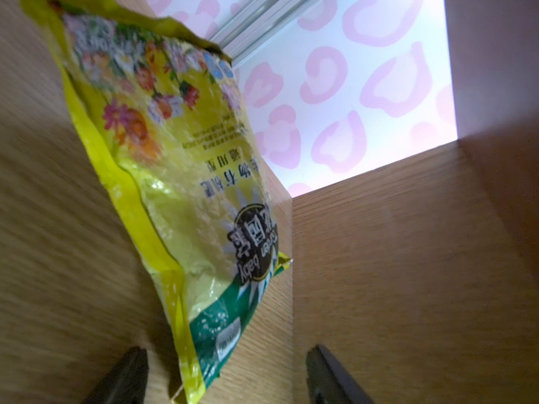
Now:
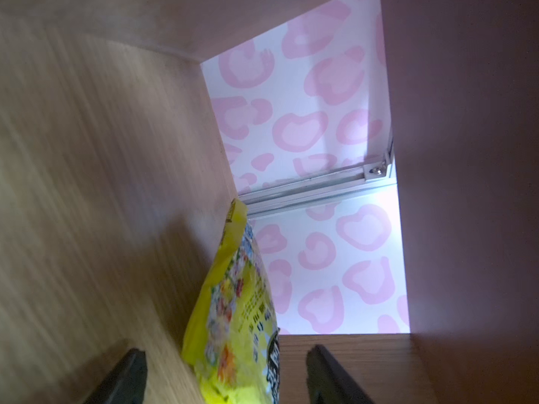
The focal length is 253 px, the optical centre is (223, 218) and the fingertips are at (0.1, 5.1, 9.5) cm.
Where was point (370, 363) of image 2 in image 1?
[403, 195]
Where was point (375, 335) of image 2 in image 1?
[408, 160]
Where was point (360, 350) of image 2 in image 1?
[389, 184]
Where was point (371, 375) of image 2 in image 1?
[404, 208]
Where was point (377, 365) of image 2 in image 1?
[413, 194]
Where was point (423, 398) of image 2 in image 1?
[475, 215]
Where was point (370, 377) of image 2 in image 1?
[404, 211]
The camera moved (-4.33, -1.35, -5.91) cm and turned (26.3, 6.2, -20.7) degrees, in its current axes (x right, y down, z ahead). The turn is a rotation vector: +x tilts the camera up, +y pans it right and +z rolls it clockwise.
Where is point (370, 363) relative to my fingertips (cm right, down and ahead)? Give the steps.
Same point in image 1: (403, 195)
Lens distortion: small, but non-square pixels can throw off triangulation
Depth ~ 25.2 cm
Right of the camera ~ 14.6 cm
Down from the camera ~ 13.5 cm
From the fingertips = (right, down, depth) - fingertips = (14.6, 13.5, 25.2) - (0.1, 5.1, 9.5) = (14.5, 8.4, 15.7) cm
Between the fingers? no
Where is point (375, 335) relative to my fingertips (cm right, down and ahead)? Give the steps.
Same point in image 1: (408, 160)
Lens distortion: small
Corrected for the turn = (408, 160) rotated by (-26.3, -6.2, 20.7) degrees = (366, 340)
Shift in x = 366 - 375 = -9 px, too small to triangulate
Depth ~ 27.9 cm
Right of the camera ~ 16.8 cm
Down from the camera ~ 12.1 cm
From the fingertips = (right, down, depth) - fingertips = (16.8, 12.1, 27.9) - (0.1, 5.1, 9.5) = (16.7, 7.0, 18.4) cm
Between the fingers? no
